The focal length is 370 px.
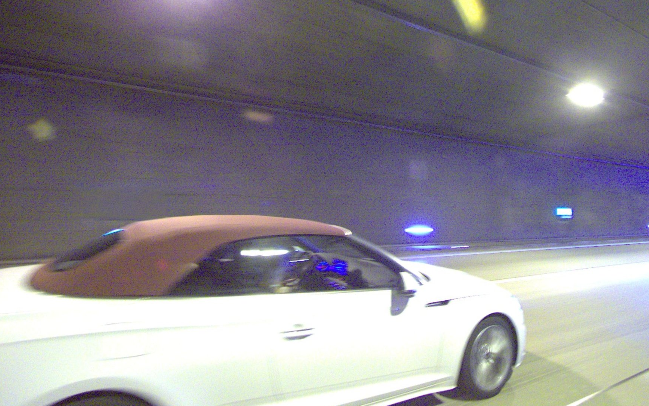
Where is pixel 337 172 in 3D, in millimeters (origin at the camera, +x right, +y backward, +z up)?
(446, -12248, 962)

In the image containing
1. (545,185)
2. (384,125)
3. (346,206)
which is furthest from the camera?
(545,185)

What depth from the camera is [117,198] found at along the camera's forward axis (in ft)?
28.9

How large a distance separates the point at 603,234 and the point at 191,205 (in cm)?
2188

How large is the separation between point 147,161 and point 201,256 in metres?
8.20

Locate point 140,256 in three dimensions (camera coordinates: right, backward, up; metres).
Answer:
(-0.96, -1.92, -0.27)

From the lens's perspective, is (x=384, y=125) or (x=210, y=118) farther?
(x=384, y=125)

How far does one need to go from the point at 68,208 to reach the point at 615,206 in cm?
2687

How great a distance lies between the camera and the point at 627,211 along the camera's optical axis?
892 inches

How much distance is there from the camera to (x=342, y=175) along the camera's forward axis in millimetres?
12375

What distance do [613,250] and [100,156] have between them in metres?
17.2

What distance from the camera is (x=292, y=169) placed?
1141 cm

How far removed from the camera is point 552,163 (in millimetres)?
18811

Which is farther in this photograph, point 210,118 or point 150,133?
point 210,118

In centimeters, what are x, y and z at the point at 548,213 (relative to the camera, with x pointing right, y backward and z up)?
(1113, -1842, -52)

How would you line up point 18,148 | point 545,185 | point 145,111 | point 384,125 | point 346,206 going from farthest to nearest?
point 545,185
point 384,125
point 346,206
point 145,111
point 18,148

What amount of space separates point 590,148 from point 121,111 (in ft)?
71.7

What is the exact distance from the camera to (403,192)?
13.7m

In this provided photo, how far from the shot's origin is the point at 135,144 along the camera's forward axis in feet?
30.1

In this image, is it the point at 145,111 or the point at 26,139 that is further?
the point at 145,111

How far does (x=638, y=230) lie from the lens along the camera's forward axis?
2318 cm

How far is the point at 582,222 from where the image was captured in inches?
791

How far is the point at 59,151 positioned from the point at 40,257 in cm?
816
